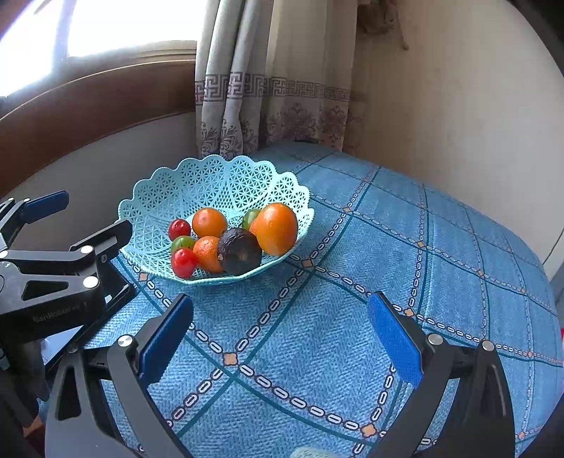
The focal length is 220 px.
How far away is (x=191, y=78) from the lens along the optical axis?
319 mm

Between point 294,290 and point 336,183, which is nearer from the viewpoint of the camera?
point 294,290

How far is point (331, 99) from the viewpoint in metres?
0.644

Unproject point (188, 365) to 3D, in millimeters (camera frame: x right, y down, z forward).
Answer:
(-72, 104, 137)

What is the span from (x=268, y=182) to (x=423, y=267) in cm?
24.1

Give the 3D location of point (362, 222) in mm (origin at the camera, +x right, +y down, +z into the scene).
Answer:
(118, -14, 295)

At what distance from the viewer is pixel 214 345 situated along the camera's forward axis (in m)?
0.155

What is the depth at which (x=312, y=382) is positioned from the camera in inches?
5.45

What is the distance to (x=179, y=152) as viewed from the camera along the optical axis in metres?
0.382

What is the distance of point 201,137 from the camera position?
342 mm

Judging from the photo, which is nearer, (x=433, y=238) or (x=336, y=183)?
(x=433, y=238)

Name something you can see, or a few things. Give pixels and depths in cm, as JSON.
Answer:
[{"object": "dark avocado", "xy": [239, 250], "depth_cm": 17.6}, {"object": "cloth", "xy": [441, 247], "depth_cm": 26.9}, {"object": "pale blue lattice basket", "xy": [176, 187], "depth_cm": 27.3}]

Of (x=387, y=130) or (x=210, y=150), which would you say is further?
(x=387, y=130)

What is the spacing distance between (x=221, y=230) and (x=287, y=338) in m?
0.129

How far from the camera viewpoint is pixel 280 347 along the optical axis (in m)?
0.159

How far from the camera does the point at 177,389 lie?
4.67 inches

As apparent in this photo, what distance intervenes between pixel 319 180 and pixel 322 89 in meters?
0.391

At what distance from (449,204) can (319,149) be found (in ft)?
1.175
